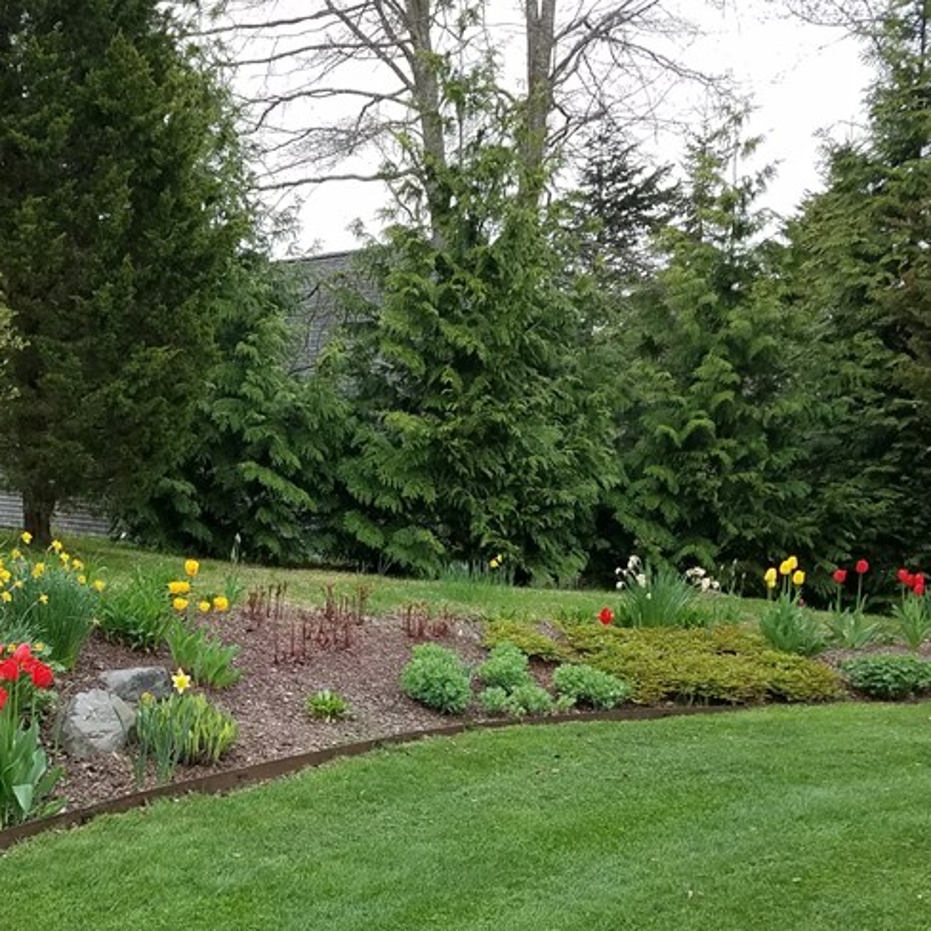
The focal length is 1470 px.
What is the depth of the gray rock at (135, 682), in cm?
590.0
